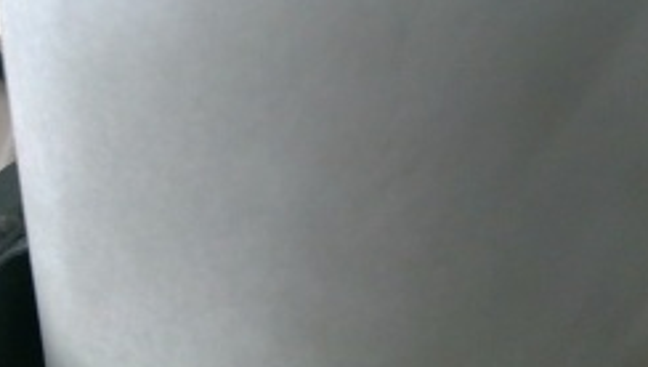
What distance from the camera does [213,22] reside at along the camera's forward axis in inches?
1.62

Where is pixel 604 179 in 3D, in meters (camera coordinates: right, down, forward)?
(0.022, 0.000, 0.047)

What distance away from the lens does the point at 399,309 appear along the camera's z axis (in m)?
0.049

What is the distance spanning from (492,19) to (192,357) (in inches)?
1.53

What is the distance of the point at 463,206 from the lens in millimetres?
46

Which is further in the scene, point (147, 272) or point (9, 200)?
point (9, 200)

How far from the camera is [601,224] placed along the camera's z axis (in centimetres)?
4.9

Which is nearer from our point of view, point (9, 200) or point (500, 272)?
point (500, 272)

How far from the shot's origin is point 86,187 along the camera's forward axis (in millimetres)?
50

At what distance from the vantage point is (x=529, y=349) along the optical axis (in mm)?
53

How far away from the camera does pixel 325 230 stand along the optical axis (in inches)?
1.83

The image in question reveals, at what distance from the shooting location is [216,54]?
0.138 feet

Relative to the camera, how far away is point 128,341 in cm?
5.5

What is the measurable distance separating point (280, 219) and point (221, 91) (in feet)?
0.037

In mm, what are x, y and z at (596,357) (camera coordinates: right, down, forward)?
(26, 16, 55)

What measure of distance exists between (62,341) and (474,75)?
0.164ft

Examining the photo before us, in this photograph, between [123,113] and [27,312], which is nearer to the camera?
[123,113]

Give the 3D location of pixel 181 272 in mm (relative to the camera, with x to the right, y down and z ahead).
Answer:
(-13, 8, 50)
